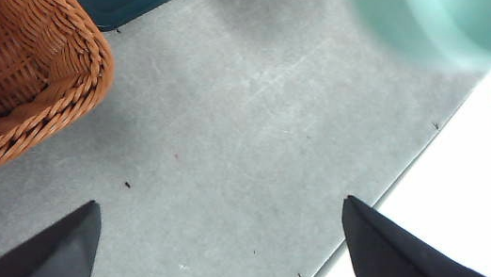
### How far above or below the gripper's pointing line does the white edge strip at (442, 239) sit in the in-hand camera?
down 0.189 m

### tcp to the wicker basket at (39, 70) along the approach axis, how far
approx. 0.187 m

### How far should the end effector advance along its axis to be level with the white edge strip at (442, 239)?
approx. 0.233 m

### How far must I translate sideways so my jaws align with the wicker basket at (39, 70)?
left 0.131 m

